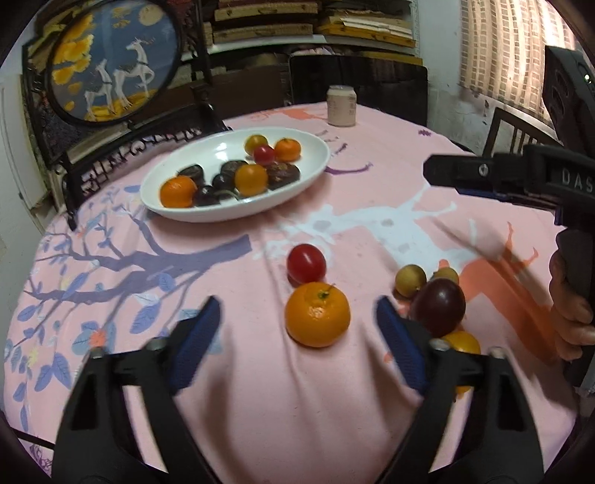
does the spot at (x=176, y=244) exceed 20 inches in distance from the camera No.
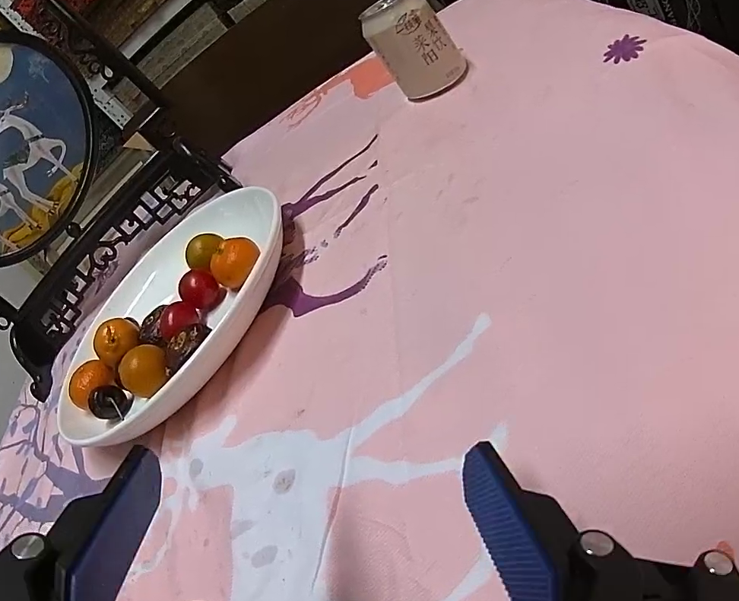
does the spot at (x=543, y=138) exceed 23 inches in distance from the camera No.
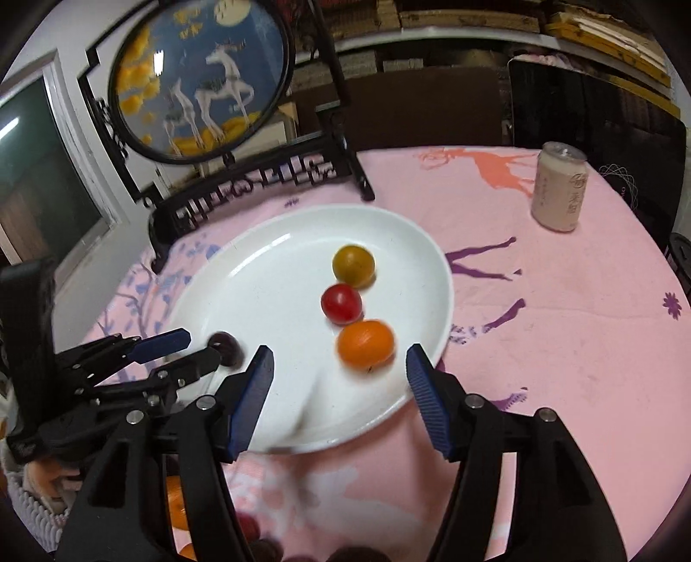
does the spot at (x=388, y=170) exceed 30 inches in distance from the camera No.
